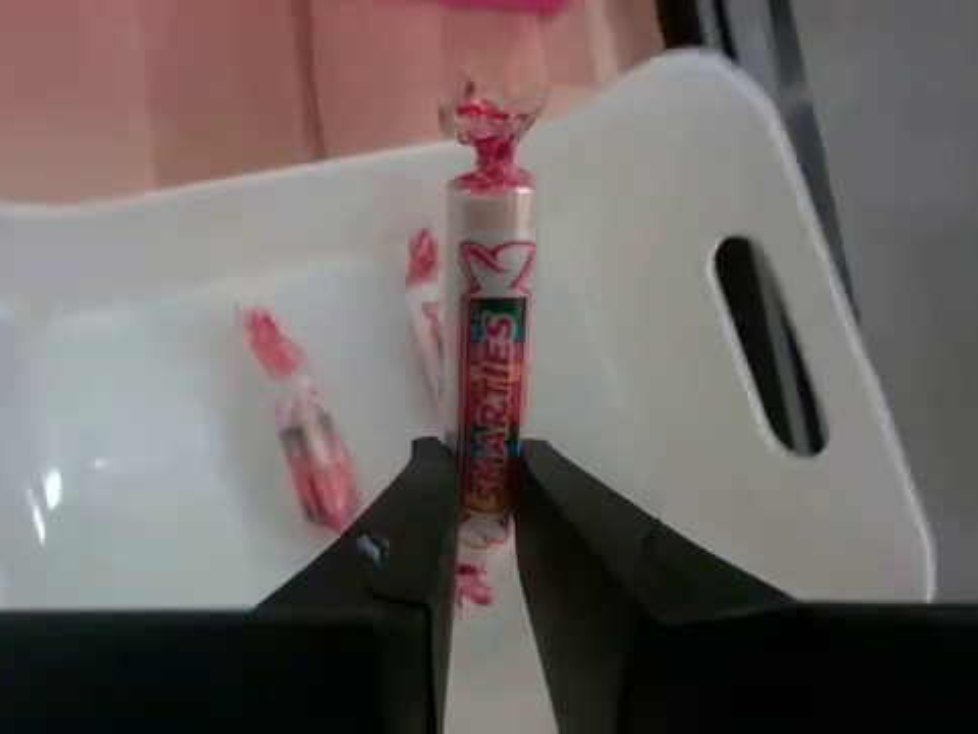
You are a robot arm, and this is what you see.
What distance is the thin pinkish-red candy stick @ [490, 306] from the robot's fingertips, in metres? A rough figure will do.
0.03
